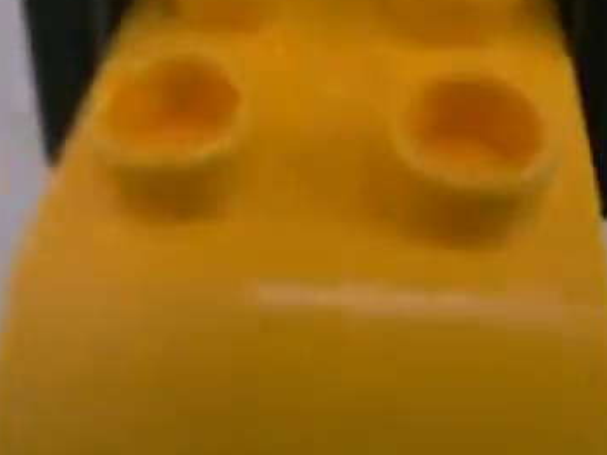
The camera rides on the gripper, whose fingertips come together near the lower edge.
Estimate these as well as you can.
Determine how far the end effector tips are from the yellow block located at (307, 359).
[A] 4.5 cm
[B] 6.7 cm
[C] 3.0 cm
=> [B]
